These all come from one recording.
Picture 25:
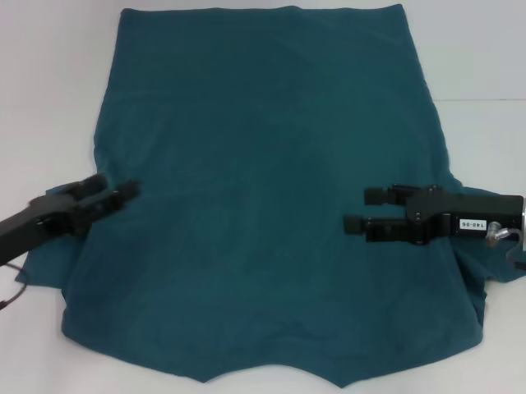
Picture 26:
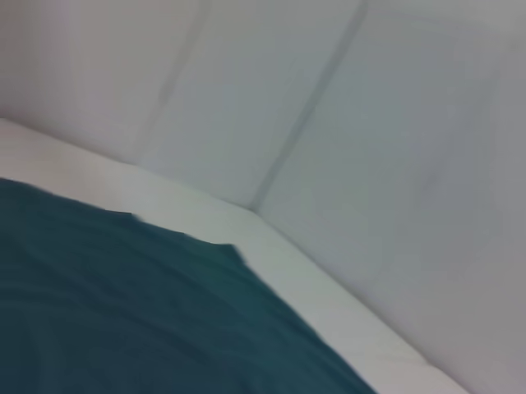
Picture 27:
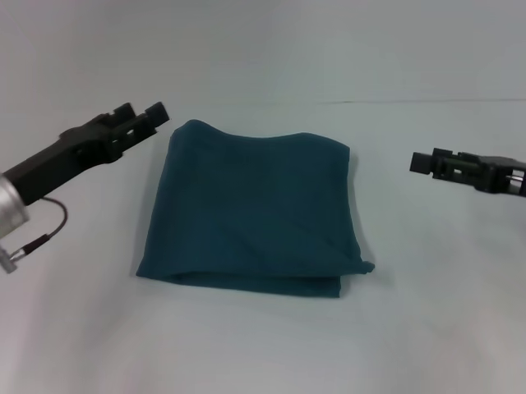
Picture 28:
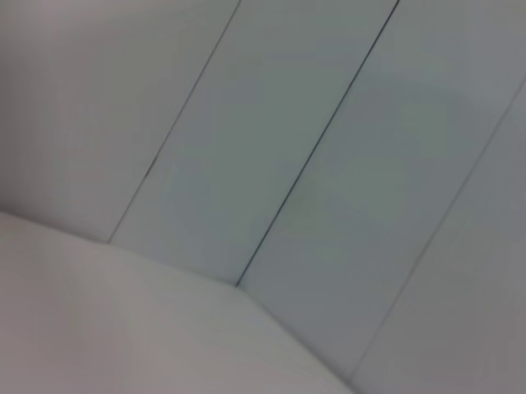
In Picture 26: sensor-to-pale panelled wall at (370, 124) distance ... 116.9 cm.
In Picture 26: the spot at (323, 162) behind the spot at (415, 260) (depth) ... 21.5 cm.
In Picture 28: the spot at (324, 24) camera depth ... 114.5 cm.
